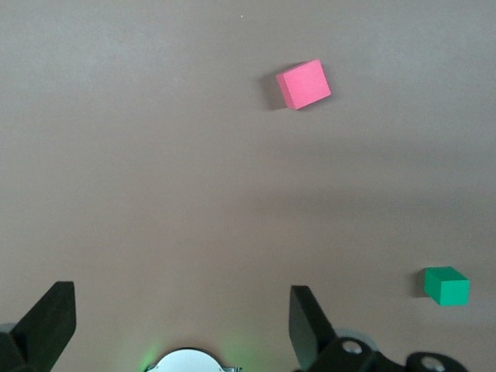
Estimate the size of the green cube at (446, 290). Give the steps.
Physical size: about 6.9 cm
Opposite edges: (446, 267), (446, 305)
Size in the image = 305 - 267 = 38 px
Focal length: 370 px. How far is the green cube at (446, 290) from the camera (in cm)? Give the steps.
Depth = focal length * physical size / size in the image = 370 * 6.9 / 38 = 67.2 cm
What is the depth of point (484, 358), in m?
0.728
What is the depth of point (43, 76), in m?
0.626
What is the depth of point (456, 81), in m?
0.618
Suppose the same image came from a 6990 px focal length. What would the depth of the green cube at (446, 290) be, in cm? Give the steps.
Depth = focal length * physical size / size in the image = 6990 * 6.9 / 38 = 1269.2 cm
